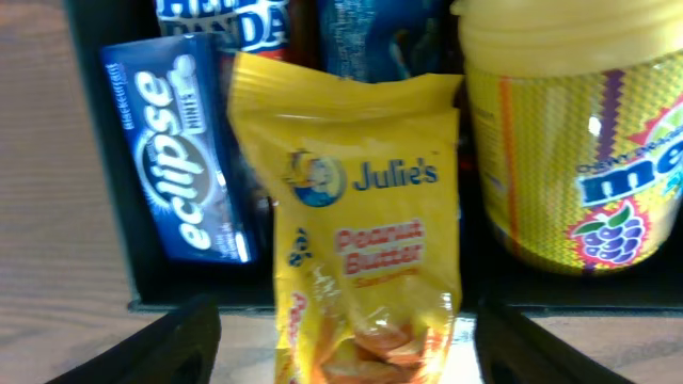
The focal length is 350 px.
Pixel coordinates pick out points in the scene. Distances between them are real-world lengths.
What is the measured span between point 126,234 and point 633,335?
0.783ft

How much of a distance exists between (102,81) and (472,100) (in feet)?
0.370

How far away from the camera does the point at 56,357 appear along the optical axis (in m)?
0.237

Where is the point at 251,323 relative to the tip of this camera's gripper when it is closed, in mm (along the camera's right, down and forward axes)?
(-55, 45, 113)

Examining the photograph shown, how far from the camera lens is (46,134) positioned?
19.8 centimetres

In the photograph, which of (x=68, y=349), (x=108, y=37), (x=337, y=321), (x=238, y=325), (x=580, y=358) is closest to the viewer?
(x=580, y=358)

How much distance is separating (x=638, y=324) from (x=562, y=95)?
6.63 inches

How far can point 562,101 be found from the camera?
7.7 centimetres

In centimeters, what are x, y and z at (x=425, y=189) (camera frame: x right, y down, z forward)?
(2.1, -0.1, 8.9)

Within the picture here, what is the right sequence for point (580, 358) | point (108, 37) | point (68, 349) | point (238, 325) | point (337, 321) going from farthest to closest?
point (68, 349), point (238, 325), point (108, 37), point (337, 321), point (580, 358)

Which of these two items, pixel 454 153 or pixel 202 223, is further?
pixel 202 223

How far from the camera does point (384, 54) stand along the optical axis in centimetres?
9.8

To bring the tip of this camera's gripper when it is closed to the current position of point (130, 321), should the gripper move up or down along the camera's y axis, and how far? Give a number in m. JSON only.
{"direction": "down", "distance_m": 0.049}

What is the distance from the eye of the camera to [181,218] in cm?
11.9

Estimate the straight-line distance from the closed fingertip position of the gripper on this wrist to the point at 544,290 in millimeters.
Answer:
62

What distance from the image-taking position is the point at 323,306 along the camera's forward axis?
8.9cm

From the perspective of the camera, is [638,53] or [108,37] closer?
[638,53]

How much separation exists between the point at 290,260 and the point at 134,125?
0.068 metres

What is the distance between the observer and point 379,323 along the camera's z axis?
0.087 m

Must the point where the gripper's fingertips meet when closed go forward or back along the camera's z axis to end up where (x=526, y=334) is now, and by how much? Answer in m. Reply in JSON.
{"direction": "back", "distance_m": 0.024}

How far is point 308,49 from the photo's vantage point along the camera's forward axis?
118 mm

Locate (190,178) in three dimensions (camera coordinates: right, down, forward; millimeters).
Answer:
(-50, -5, 112)

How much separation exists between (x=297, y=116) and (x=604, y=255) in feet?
0.313

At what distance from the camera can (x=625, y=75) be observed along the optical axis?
0.070 metres

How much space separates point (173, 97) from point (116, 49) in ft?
0.071

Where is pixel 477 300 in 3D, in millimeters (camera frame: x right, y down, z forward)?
(40, 32, 105)

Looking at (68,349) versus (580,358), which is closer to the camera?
(580,358)
